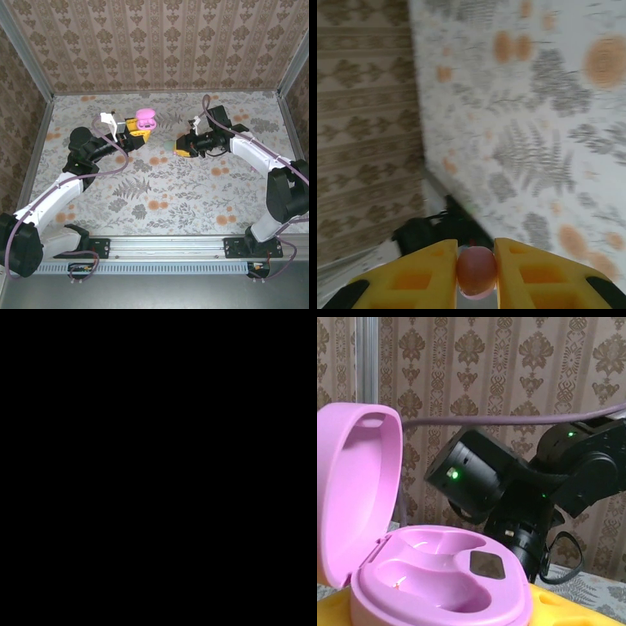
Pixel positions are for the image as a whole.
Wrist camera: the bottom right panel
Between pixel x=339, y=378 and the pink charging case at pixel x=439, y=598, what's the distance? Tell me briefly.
About 781 mm apart.
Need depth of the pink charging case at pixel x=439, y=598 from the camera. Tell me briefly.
Depth: 72 mm.
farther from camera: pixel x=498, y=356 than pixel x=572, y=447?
Yes
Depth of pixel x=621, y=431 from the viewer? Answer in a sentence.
The depth is 279 mm.
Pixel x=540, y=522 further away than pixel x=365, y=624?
Yes
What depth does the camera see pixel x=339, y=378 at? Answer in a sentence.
Its depth is about 751 mm.
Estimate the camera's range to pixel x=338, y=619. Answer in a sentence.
The depth is 66 mm.
